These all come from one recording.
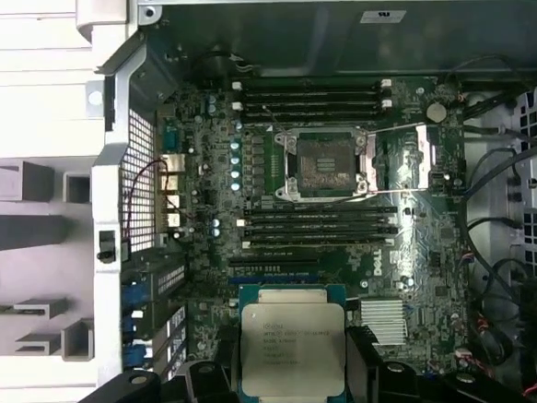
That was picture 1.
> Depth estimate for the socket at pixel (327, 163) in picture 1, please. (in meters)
I'd estimate 0.370 m.
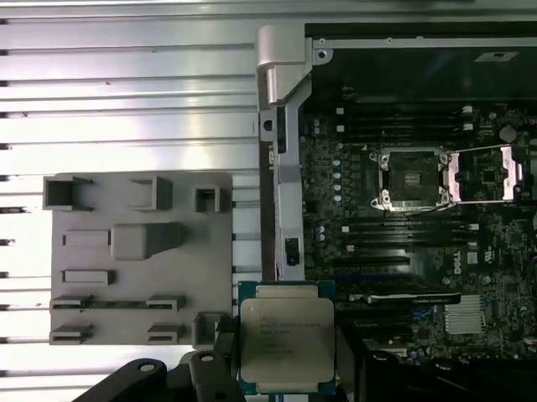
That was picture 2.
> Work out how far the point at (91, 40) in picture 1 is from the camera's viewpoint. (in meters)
0.243 m.
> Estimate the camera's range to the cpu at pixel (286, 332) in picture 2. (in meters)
I'd say 0.146 m.
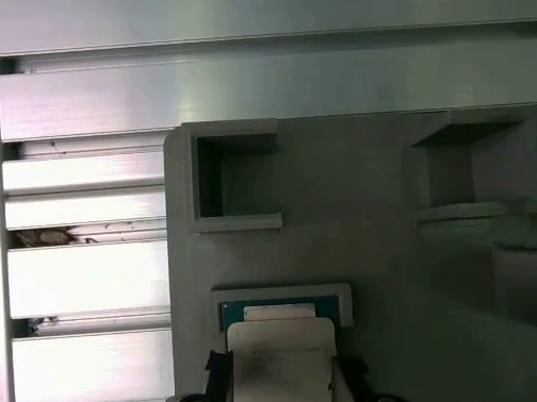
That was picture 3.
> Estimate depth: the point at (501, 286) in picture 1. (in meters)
I'd say 0.366 m.
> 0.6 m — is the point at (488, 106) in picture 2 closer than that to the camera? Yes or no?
Yes.
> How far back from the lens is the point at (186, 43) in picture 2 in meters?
The camera is 0.416 m from the point at (186, 43) in picture 2.
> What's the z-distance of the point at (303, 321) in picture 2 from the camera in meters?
Maybe 0.146 m.
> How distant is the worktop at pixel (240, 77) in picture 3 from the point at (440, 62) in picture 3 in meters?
Around 0.092 m.
